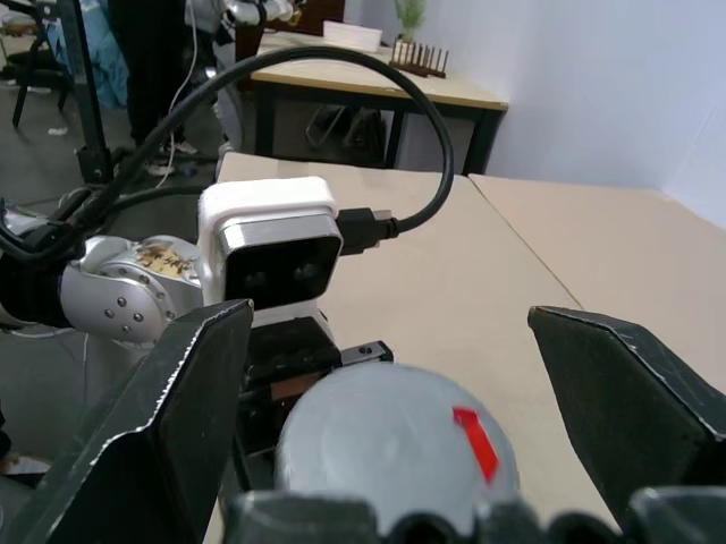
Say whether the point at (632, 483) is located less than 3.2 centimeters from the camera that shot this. nope
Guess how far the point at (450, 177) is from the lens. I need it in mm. Close to 199 millimeters.
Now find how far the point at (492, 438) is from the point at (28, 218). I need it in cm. It comes to 29 centimeters.
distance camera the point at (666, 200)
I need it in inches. Estimated at 31 inches.
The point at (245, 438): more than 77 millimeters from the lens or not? yep
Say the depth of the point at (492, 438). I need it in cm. 9 centimeters or so.
